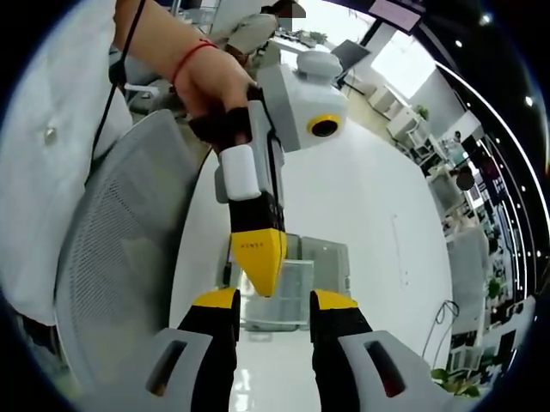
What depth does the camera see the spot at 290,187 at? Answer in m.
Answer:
0.41 m
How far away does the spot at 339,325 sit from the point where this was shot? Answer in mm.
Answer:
64 mm
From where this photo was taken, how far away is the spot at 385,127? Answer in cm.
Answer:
319 cm
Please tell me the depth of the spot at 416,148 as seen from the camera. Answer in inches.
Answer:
95 in
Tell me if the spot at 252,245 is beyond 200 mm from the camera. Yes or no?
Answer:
no
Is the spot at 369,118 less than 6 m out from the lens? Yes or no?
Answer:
yes
